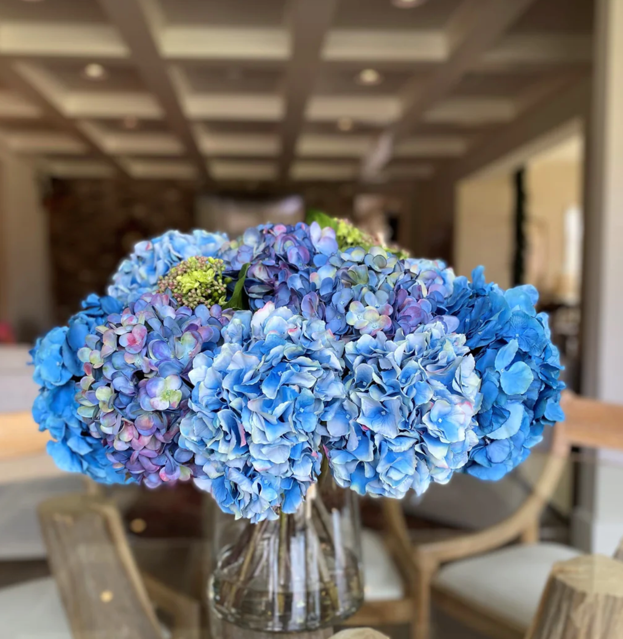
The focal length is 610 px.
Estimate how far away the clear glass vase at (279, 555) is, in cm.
69.0
